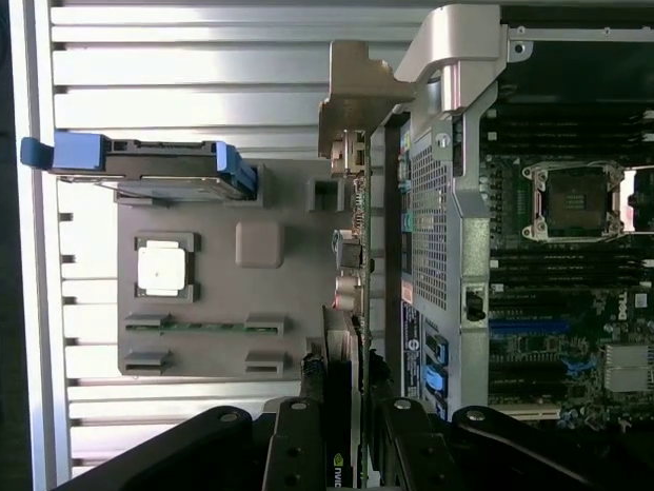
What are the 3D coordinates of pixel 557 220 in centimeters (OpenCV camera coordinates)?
(21.6, -2.3, 38.6)

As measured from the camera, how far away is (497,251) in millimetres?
385

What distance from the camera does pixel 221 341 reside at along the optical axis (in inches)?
15.38

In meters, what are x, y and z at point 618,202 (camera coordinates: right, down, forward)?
(0.270, -0.040, 0.381)

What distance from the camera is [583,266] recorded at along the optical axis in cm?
38.8

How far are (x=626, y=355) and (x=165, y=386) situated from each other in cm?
44.1

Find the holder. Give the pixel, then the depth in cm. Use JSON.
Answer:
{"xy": [216, 350], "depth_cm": 39.1}

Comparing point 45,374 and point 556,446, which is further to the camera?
point 45,374

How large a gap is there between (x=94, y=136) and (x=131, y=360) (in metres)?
0.22

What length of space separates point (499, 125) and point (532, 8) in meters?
0.16

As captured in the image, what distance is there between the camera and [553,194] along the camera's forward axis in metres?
0.39

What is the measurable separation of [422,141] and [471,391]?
179 mm

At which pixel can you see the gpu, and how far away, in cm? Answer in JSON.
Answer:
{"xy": [344, 339], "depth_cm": 14.3}

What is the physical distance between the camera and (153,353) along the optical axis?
0.38 m

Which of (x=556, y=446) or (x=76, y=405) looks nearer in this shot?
(x=556, y=446)

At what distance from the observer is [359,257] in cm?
15.1

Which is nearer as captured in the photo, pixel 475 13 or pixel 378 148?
pixel 475 13

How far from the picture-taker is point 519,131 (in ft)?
1.25

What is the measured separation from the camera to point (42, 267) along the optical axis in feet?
1.29
